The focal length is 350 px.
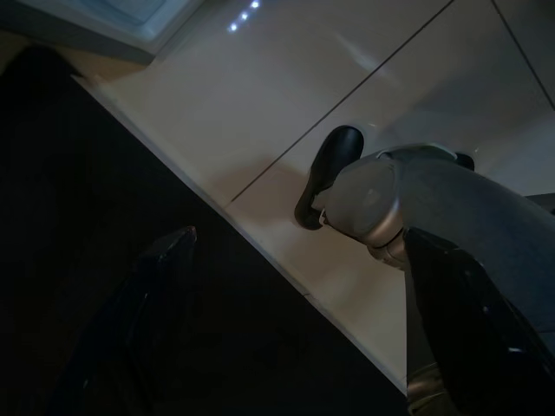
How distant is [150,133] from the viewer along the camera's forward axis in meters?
0.605

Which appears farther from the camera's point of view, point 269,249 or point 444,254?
point 269,249

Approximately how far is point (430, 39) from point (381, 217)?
0.454 metres

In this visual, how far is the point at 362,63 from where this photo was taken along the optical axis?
0.576 meters

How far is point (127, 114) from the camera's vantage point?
0.594 meters

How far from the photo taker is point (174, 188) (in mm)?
643

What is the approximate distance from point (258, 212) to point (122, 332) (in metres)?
0.576

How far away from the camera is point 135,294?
74mm

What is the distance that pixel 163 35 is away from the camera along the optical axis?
1.722 feet

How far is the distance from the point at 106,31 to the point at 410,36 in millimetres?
463

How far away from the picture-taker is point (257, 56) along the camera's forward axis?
1.872 feet

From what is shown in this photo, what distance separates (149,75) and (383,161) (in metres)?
0.456

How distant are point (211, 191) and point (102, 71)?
27.1 cm

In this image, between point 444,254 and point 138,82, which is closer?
point 444,254

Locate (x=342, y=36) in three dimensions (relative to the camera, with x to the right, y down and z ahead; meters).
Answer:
(0.104, -0.285, 0.563)

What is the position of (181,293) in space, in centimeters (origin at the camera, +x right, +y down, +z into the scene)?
(-2.7, 2.3, 9.4)

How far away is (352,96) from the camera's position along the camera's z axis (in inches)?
23.16

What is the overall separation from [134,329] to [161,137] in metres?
0.588

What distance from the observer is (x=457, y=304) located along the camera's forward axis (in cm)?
7.8

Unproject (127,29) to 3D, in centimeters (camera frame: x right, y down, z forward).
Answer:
(-18.0, -21.4, 40.3)
